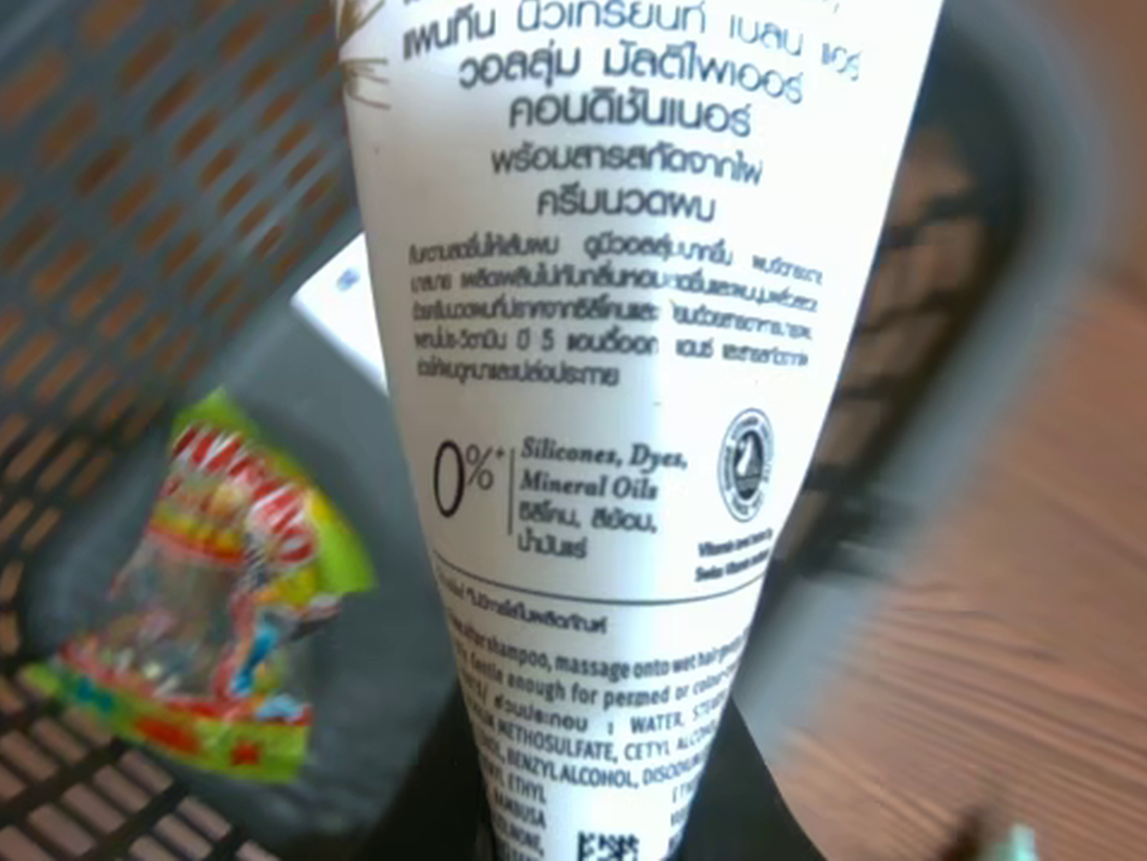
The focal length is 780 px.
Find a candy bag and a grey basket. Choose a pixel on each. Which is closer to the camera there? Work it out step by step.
Candy bag: at (244, 571), depth ~ 38.9 cm
Grey basket: at (78, 183), depth ~ 27.2 cm
Depths: 27.2 < 38.9
Closer: grey basket
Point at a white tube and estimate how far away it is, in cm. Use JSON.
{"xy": [628, 150], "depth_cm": 5.5}
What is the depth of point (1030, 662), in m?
0.48
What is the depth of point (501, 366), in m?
0.06
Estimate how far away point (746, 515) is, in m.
0.06
